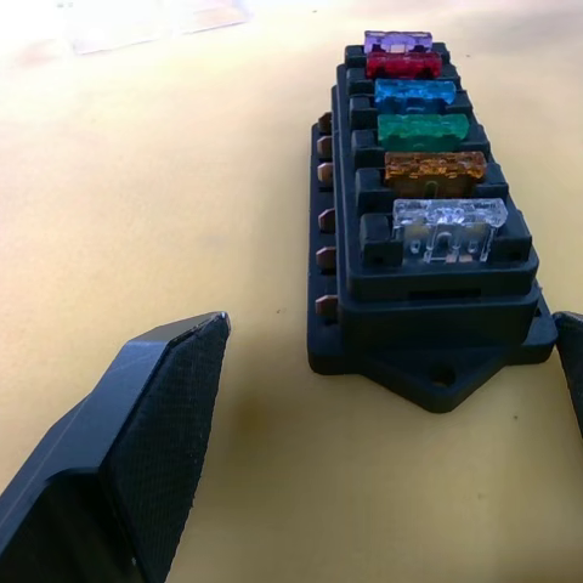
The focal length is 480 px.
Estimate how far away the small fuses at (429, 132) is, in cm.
11.2
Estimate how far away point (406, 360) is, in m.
0.10
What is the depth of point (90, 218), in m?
0.15
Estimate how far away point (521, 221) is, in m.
0.09
